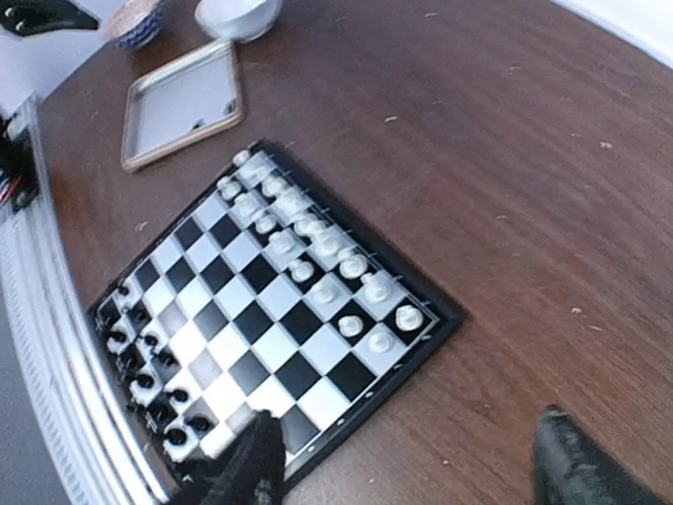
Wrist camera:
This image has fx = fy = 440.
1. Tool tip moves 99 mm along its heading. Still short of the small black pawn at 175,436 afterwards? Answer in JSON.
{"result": true}
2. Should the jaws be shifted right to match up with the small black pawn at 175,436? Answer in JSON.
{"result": false}
